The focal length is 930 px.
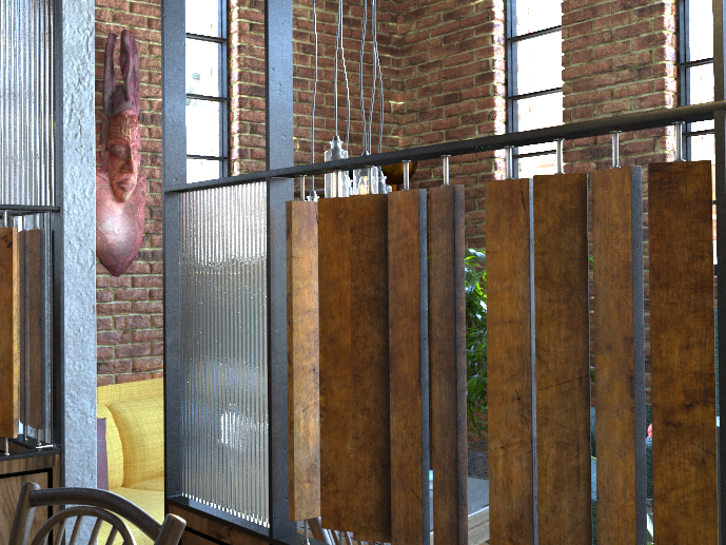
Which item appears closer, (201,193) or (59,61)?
(201,193)

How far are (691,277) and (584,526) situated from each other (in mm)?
315

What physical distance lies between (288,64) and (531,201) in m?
0.55

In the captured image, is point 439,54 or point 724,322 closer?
point 724,322

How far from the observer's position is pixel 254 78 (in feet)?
15.7

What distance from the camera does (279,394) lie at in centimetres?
152

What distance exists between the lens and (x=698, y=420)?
40.3 inches

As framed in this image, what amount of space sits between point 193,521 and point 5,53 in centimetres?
120

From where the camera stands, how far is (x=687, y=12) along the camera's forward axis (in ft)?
14.5

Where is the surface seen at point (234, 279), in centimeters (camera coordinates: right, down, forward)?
(-23, 1, 163)

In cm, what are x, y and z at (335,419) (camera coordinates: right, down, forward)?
(-4, 22, 141)

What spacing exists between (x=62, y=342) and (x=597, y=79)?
3181mm

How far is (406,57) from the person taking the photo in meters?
5.48

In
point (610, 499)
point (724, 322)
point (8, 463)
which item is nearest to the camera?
point (724, 322)

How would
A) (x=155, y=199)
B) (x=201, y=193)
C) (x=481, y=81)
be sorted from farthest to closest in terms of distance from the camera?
(x=481, y=81) > (x=155, y=199) > (x=201, y=193)

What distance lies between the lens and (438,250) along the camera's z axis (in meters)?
1.27

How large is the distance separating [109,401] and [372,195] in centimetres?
293

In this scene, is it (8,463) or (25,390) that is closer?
(8,463)

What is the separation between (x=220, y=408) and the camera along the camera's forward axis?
1.66m

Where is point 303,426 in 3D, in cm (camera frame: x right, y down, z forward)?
(-9, 24, 147)

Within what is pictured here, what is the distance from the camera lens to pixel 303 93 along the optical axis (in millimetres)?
5018

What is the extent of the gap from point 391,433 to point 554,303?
0.33 meters

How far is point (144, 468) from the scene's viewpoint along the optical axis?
3868mm
